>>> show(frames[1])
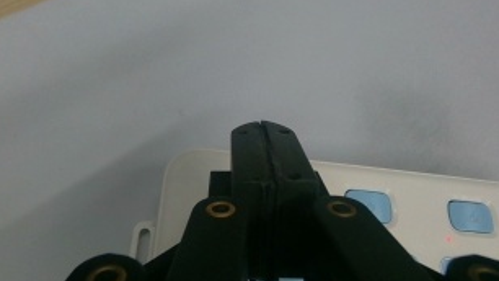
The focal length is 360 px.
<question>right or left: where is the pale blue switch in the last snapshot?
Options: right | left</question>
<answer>right</answer>
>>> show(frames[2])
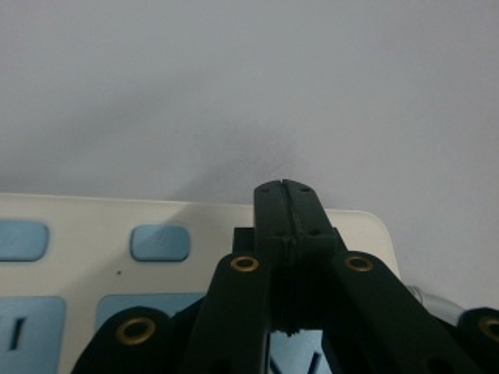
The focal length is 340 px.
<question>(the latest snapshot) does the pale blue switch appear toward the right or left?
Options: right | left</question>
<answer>left</answer>
